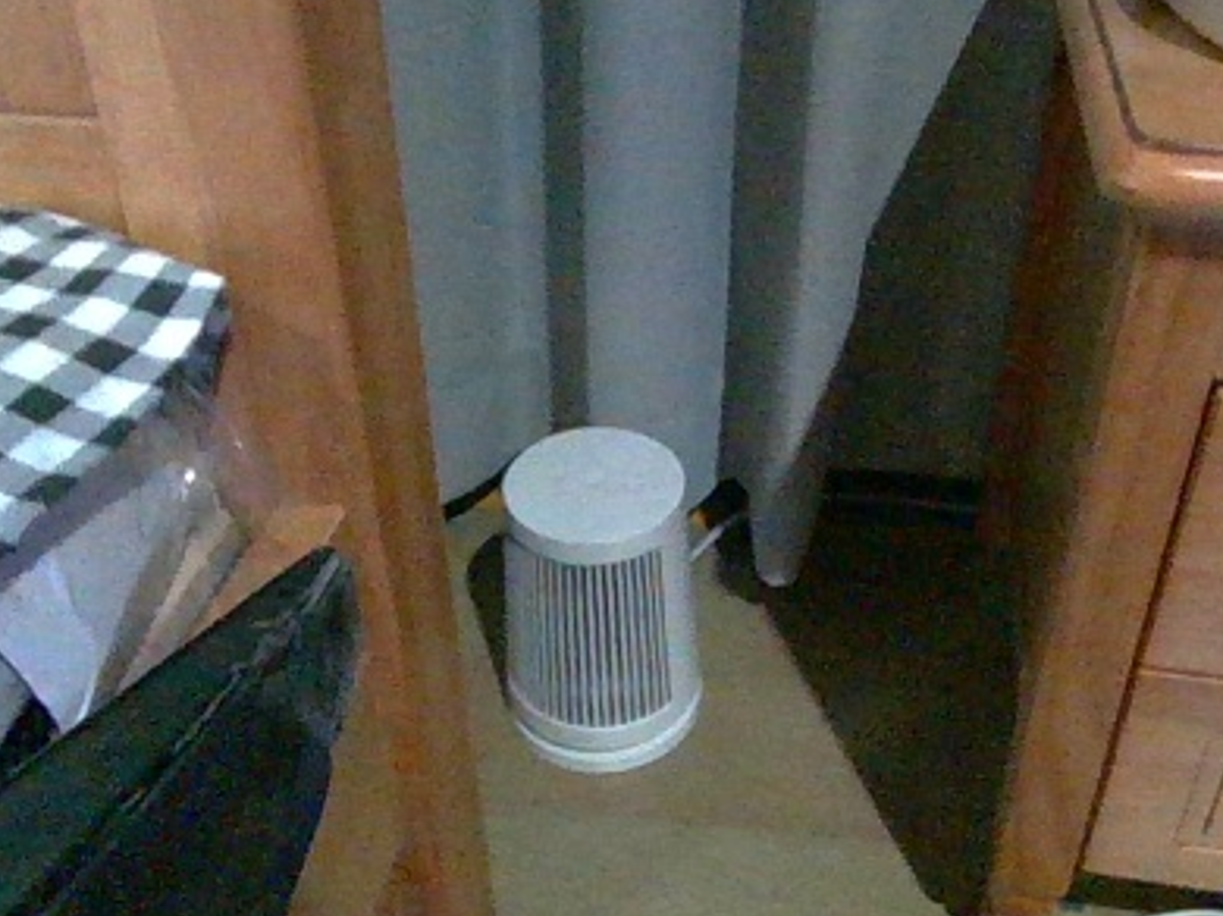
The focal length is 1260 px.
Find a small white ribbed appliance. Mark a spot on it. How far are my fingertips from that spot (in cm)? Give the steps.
Where the fingertips would meet: pixel (847, 606), depth ~ 10.2 cm
Small white ribbed appliance: pixel (603, 685), depth ~ 80.8 cm
Ahead = object depth - fingertip depth = 80.8 - 10.2 = 70.6 cm
Right of the fingertips ~ -9.5 cm
Down from the fingertips ~ 20.0 cm
Straight-line distance = sqrt(ahead**2 + right**2 + down**2) = sqrt(70.6**2 + (-9.5)**2 + 20.0**2) = 74.0 cm
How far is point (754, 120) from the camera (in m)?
0.809
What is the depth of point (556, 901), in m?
0.738
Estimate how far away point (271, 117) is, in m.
0.322
